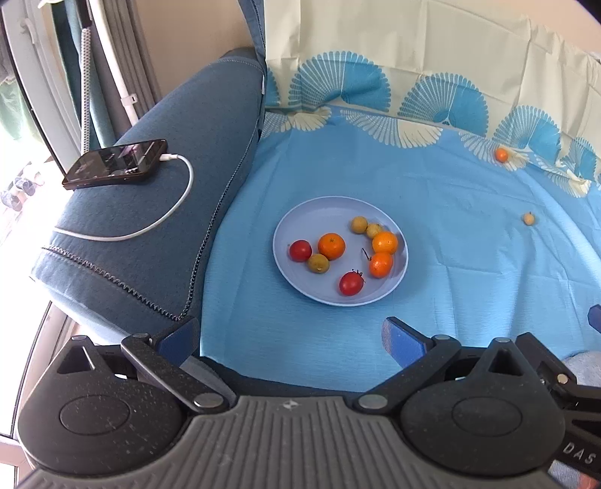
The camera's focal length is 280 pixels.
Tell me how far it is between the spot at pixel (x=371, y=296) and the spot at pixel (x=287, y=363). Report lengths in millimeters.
Roughly 135 mm in a straight line.

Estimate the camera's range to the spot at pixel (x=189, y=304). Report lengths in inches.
12.5 in or so.

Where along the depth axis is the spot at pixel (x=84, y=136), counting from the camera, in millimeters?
About 520 mm from the camera.

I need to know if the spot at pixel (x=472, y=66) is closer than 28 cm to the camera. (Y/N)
N

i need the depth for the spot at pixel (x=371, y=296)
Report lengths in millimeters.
350 mm or so.

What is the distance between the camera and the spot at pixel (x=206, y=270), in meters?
Somewhere near 0.353 m.

